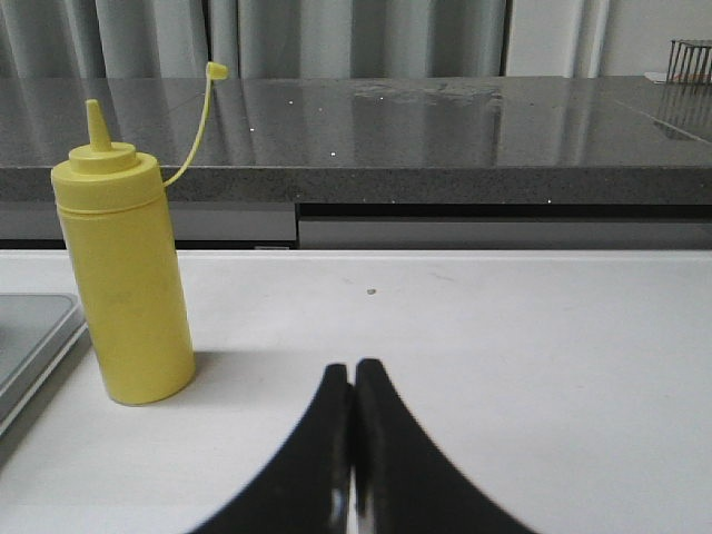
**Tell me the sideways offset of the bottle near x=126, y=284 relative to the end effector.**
left: 5.6 inches

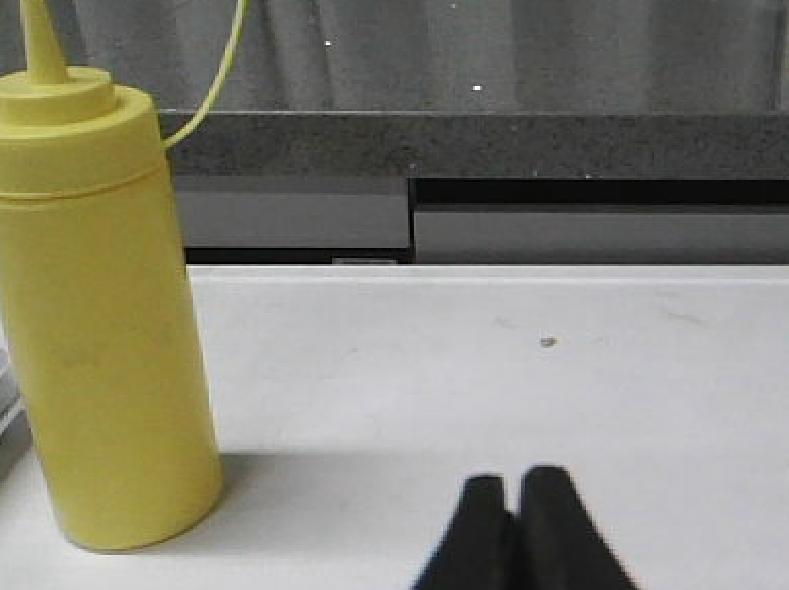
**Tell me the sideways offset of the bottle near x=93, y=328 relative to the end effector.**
left: 5.6 inches

